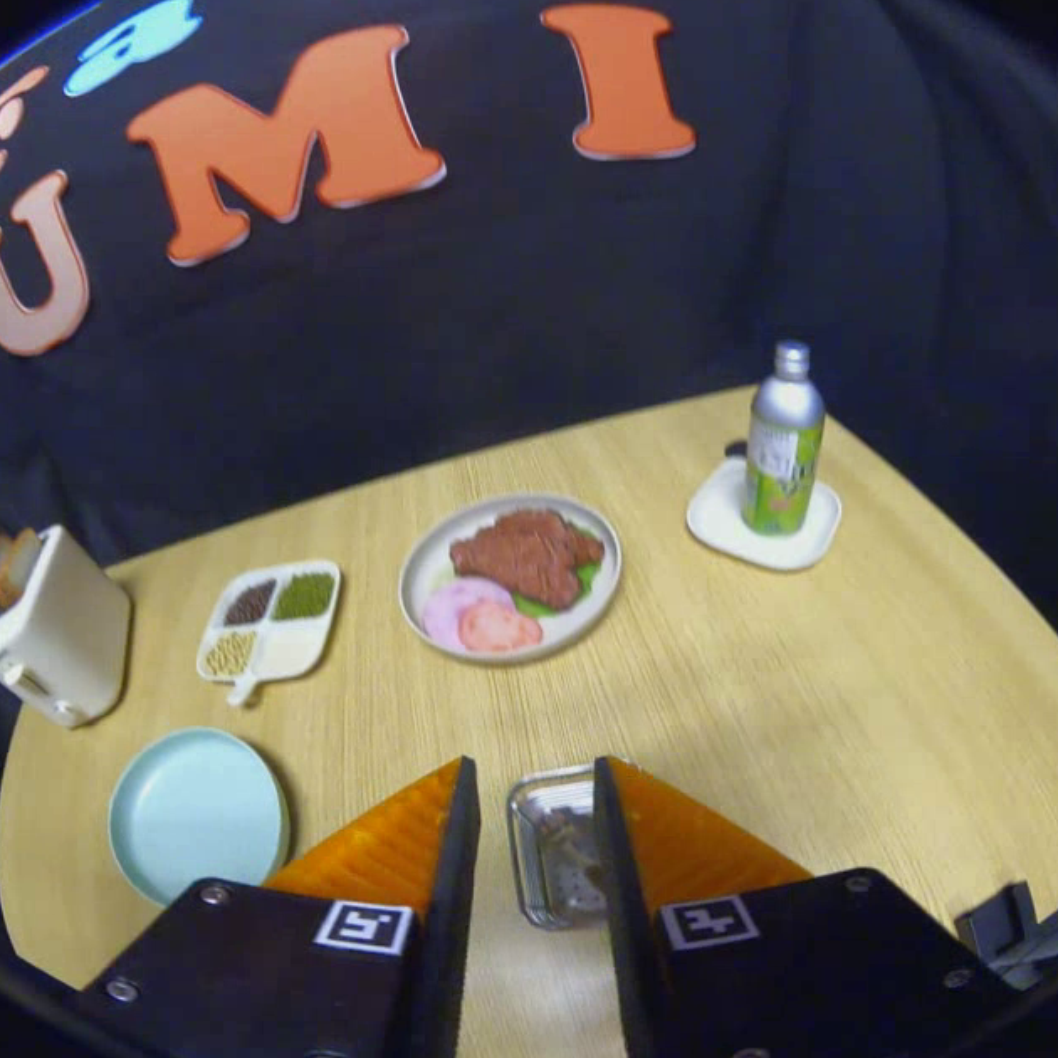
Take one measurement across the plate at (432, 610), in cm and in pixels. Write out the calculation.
True size ≈ 20.5 cm
Edges: (400, 580), (618, 580)
Size in the image = 618 − 400 = 218 px
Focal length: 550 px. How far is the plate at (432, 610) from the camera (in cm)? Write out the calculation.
Depth = focal length × true size ÷ size in the image = 550 × 20.5 ÷ 218 = 51.7 cm
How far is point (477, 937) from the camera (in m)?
0.261
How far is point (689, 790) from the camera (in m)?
0.322
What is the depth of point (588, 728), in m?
0.376
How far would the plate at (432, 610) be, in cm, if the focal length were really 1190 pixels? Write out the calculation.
Depth = focal length × true size ÷ size in the image = 1190 × 20.5 ÷ 218 = 111.9 cm
